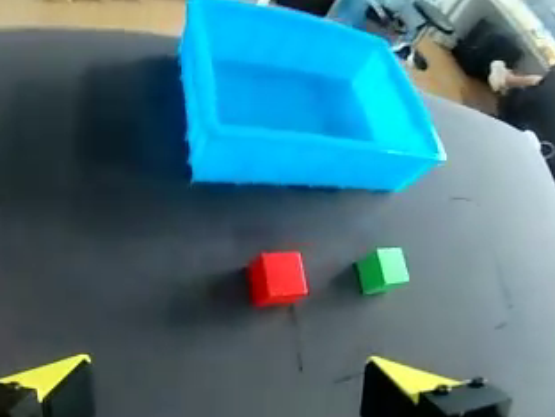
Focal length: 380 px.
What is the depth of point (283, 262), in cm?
25.2
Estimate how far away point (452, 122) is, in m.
0.467
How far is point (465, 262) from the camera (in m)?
0.348
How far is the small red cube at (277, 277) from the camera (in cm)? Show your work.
Physical span ≈ 3.5 cm
Endpoints: (273, 252), (281, 303)
Apparent span = sqrt((281 - 273)^2 + (303 - 252)^2) = 52 px
Depth = focal length * physical span / apparent span = 380 * 3.5 / 52 = 25.6 cm
